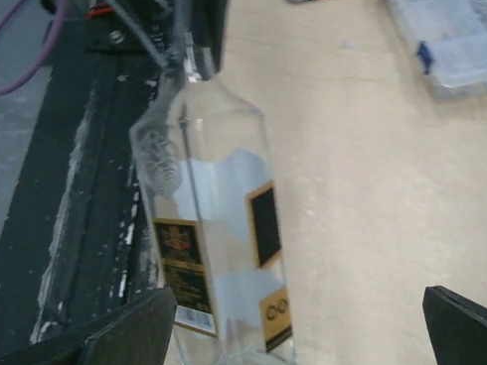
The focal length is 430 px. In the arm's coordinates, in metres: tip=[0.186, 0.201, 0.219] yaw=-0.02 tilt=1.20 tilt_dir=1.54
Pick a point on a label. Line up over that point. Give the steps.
Label: at (176, 231)
Where the gripper would land: (293, 353)
Offset right in the image ~ -0.068 m
Offset up in the image ~ 0.059 m
Image right, in the arm's axes = (cos(yaw), sin(yaw)) = (cos(-0.02), sin(-0.02)) = (1.000, -0.020)
Image up, in the arm's axes = (-sin(yaw), cos(yaw)) = (0.020, 1.000)
Move = offset right * image right + offset up * image up = -0.068 * (1.000, -0.020) + 0.059 * (0.020, 1.000) = (-0.067, 0.060) m
New position = tip + move = (0.186, 0.201) + (-0.067, 0.060) = (0.119, 0.261) m
Length of the move = sqrt((-0.067)**2 + 0.060**2) = 0.090 m
Lined up before the move (within 0.02 m)? 0.090 >= 0.02, so no
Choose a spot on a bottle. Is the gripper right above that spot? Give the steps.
Bottle: at (200, 147)
Where the gripper would land: (293, 353)
Offset right in the image ~ -0.052 m
Offset up in the image ~ 0.094 m
Image right, in the arm's axes = (cos(yaw), sin(yaw)) = (cos(-0.02), sin(-0.02)) = (1.000, -0.020)
Image up, in the arm's axes = (-sin(yaw), cos(yaw)) = (0.020, 1.000)
Move = offset right * image right + offset up * image up = -0.052 * (1.000, -0.020) + 0.094 * (0.020, 1.000) = (-0.050, 0.095) m
New position = tip + move = (0.186, 0.201) + (-0.050, 0.095) = (0.136, 0.296) m
Length of the move = sqrt((-0.050)**2 + 0.095**2) = 0.107 m
Lined up (within 0.02 m)? 0.107 >= 0.02, so no
